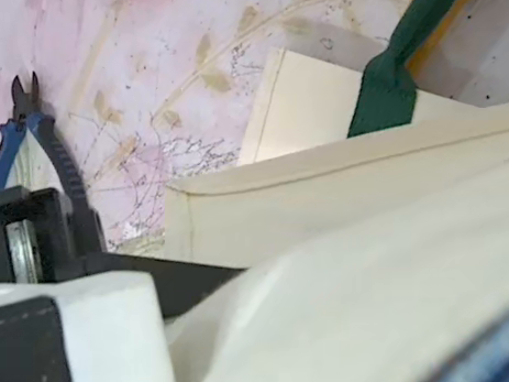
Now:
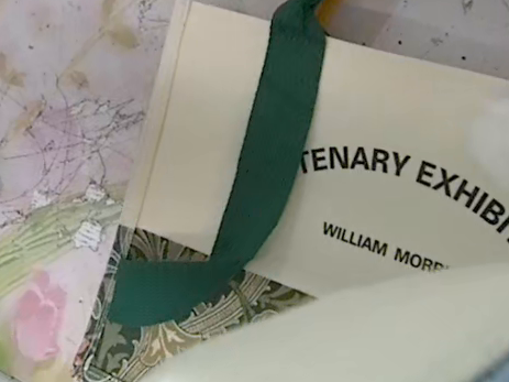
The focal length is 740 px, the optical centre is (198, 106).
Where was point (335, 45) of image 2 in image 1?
[424, 98]
